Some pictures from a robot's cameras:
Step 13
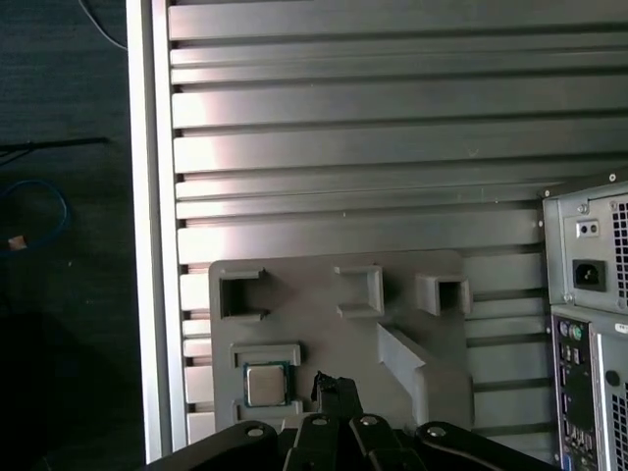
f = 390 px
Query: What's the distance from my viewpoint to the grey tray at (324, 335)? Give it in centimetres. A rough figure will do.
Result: Estimated at 33 cm.
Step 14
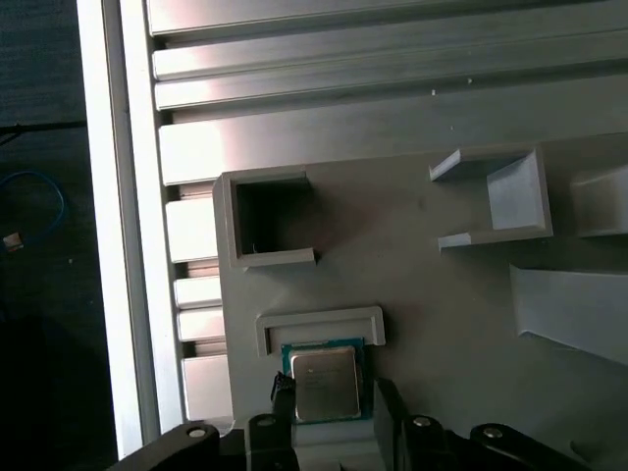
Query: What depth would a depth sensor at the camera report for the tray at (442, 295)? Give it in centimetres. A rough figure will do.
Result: It's about 19 cm away.
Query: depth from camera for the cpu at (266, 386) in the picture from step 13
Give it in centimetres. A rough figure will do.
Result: I'd estimate 31 cm.
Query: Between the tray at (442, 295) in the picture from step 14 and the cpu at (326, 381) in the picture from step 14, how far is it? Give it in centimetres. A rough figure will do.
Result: Approximately 7 cm.
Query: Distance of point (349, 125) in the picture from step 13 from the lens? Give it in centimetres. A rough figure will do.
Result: The camera is 35 cm from point (349, 125) in the picture from step 13.
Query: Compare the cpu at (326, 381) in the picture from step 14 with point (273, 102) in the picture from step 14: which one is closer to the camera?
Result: The cpu at (326, 381) in the picture from step 14 is closest.
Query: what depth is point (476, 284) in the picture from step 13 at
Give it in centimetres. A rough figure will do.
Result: Its depth is about 34 cm.
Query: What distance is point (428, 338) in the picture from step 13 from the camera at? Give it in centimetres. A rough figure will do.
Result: That's 33 cm.
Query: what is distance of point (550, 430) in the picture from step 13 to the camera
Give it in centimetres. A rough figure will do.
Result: Close to 34 cm.
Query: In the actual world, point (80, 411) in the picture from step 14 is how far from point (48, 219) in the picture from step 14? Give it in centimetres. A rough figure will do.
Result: About 53 cm apart.
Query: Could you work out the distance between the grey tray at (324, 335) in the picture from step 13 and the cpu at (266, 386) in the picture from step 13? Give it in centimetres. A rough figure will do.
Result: My estimate is 6 cm.
